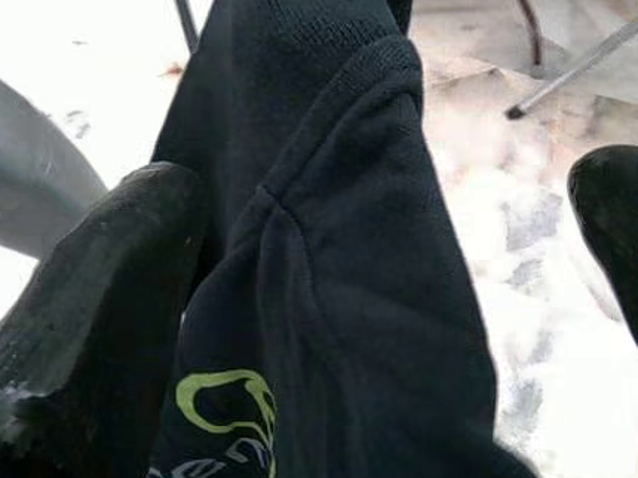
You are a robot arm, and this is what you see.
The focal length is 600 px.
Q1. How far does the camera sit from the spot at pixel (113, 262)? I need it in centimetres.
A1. Approximately 6.7 centimetres.

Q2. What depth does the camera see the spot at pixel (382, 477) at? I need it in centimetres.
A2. Approximately 9.0 centimetres.

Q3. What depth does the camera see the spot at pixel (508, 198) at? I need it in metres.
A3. Approximately 1.113 metres.

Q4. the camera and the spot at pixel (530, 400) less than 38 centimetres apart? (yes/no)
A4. No.

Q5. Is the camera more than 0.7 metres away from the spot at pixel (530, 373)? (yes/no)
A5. Yes.

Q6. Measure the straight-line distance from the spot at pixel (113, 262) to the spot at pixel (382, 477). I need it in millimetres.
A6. Approximately 51 millimetres.

